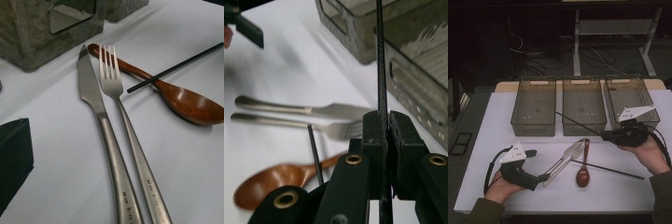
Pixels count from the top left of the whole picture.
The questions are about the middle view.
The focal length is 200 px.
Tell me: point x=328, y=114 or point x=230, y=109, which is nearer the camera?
point x=328, y=114

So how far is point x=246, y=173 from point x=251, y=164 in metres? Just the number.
0.010

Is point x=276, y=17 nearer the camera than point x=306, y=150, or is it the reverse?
point x=306, y=150

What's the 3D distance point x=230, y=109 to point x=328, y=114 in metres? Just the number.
0.142

